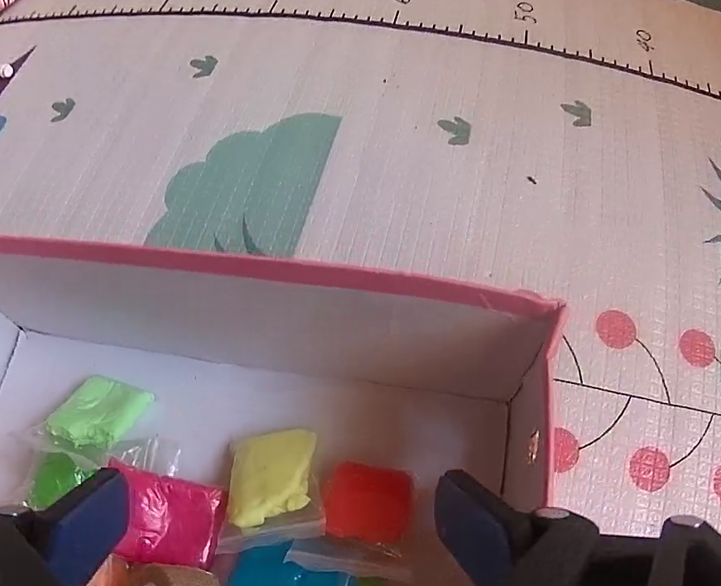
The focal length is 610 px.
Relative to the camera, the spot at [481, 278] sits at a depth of 33.8 cm.
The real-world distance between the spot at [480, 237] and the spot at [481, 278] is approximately 2.8 cm.
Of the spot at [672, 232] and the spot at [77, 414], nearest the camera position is the spot at [77, 414].
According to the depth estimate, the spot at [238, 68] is 43.0 cm from the camera.
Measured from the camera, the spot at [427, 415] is 29.8 cm away.
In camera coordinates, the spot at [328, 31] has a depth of 44.6 cm.
